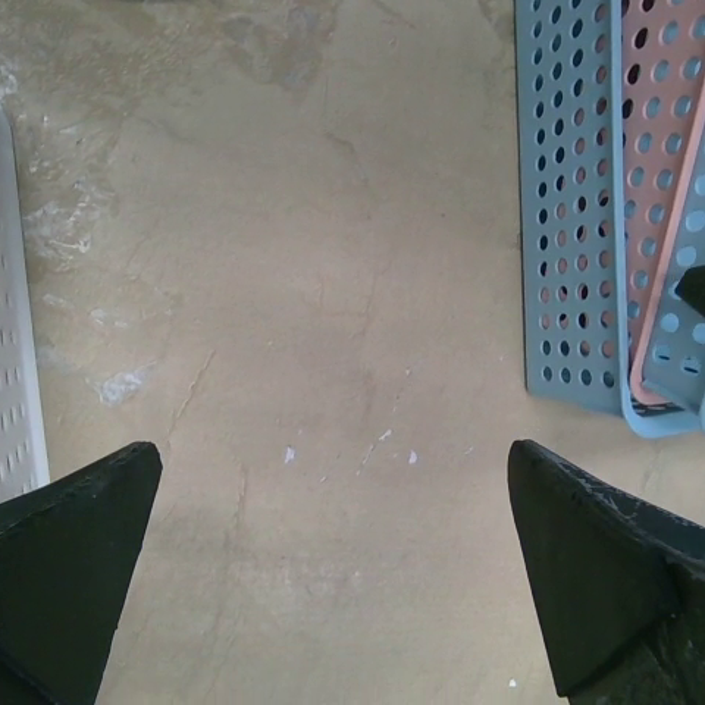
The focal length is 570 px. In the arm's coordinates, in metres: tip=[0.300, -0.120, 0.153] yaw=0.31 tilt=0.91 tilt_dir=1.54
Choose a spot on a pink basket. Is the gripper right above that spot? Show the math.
Pink basket: at (673, 40)
Going straight down, the gripper lands at: (226, 409)
Gap right in the image ≈ 0.166 m
Gap up in the image ≈ 0.162 m
Image right, in the arm's axes = (cos(yaw), sin(yaw)) = (cos(0.31), sin(0.31)) = (0.952, 0.305)
Image up, in the arm's axes = (-sin(yaw), cos(yaw)) = (-0.305, 0.952)
Move = gap right · image right + gap up · image up = 0.166 · (0.952, 0.305) + 0.162 · (-0.305, 0.952) = (0.109, 0.205) m
Goal = tip + move = (0.300, -0.120) + (0.109, 0.205) = (0.409, 0.085) m
Distance to move = √(0.109² + 0.205²) = 0.232 m
Lined up (within 0.02 m)? 0.232 ≥ 0.02, so no
